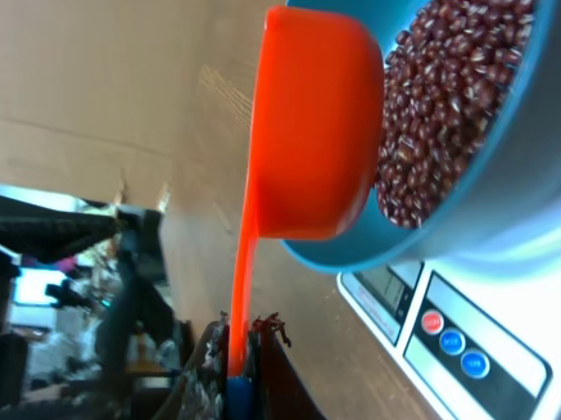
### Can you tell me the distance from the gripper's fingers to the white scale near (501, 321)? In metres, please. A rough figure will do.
The white scale near (501, 321) is 0.13m away.

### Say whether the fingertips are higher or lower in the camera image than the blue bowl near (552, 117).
In the camera image, the fingertips appear lower than the blue bowl near (552, 117).

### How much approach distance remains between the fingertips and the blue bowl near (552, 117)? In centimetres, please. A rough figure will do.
Approximately 3cm.

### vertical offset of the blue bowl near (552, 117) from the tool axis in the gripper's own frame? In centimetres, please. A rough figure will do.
You'd move 4cm up.

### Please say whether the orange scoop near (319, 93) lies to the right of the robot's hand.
yes

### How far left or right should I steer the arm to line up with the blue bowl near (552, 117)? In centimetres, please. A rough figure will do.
Around 8cm to the right.

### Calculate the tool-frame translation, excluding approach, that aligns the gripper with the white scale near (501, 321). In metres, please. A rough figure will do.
Shift 0.10m to the right and 0.05m down.

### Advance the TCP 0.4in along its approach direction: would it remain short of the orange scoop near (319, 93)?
yes

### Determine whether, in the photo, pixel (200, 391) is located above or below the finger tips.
In the photo, pixel (200, 391) is below the finger tips.

